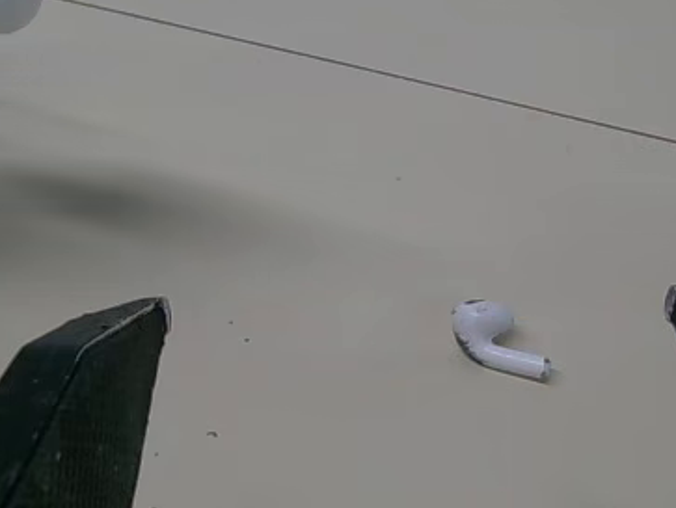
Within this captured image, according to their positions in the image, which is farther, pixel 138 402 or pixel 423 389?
pixel 423 389

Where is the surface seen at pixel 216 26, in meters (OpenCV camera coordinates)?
(-0.064, -0.119, 0.382)

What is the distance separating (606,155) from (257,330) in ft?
0.48

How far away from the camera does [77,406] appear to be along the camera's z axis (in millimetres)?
72

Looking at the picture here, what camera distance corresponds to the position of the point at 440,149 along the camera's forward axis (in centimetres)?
27.5

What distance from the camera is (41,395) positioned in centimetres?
7.0

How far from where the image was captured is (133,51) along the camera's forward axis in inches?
14.42

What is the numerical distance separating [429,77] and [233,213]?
122 mm

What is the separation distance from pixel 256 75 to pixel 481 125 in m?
0.11

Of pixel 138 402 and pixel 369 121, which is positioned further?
pixel 369 121

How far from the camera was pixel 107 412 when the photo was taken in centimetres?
7.9

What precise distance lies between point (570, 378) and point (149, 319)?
12.3cm

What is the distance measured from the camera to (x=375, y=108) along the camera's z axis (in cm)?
30.4

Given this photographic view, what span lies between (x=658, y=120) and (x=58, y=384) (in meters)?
0.27

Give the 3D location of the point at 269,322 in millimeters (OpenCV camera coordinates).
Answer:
(-20, 19, 208)

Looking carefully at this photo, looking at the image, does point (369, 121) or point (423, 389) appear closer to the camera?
point (423, 389)

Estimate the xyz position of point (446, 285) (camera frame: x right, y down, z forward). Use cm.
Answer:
(3.2, 0.9, 21.6)

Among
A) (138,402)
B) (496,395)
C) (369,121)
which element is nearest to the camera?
(138,402)

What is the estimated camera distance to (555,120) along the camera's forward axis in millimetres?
285

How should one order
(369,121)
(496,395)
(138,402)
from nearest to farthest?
(138,402) → (496,395) → (369,121)

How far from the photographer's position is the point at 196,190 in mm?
265

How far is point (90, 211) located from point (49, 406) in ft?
0.66

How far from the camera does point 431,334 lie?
0.20 metres
